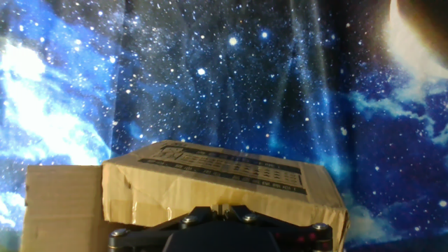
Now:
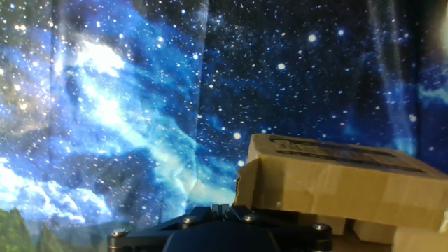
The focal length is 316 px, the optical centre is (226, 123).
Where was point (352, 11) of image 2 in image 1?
[276, 11]
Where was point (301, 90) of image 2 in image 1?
[222, 98]
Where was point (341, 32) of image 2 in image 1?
[264, 34]
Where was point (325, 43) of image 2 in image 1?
[248, 46]
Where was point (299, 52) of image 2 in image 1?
[220, 56]
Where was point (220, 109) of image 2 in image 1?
[138, 116]
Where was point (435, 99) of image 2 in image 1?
[379, 111]
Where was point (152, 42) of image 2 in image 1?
[71, 45]
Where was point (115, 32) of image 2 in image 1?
[37, 36]
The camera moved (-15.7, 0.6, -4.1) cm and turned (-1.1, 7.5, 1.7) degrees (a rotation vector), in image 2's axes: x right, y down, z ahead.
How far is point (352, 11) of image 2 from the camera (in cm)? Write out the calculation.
Match in image 1: (276, 11)
Lens distortion: small
With the camera's turn undone = (276, 11) rotated by (1.1, -7.5, -1.7) degrees = (231, 5)
Parallax in x = 231 − 352 = -121 px
Pixels from centre = 231 − 226 = 5 px
Depth = (focal length × move right − pixels from centre × move ahead) / parallax = (316 × (-15.7) − 5 × (-4.1)) / (-121) = (-4961.2 − (-20.5)) / (-121) = -4940.7 / (-121) = 40.8 cm
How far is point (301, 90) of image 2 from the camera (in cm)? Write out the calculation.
Match in image 1: (222, 98)
Lens distortion: small
With the camera's turn undone = (222, 98) rotated by (1.1, -7.5, -1.7) degrees = (179, 92)
Parallax in x = 179 − 301 = -122 px
Pixels from centre = 179 − 226 = -47 px
Depth = (focal length × move right − pixels from centre × move ahead) / parallax = (316 × (-15.7) − (-47) × (-4.1)) / (-122) = (-4961.2 − 192.7) / (-122) = -5153.9 / (-122) = 42.2 cm
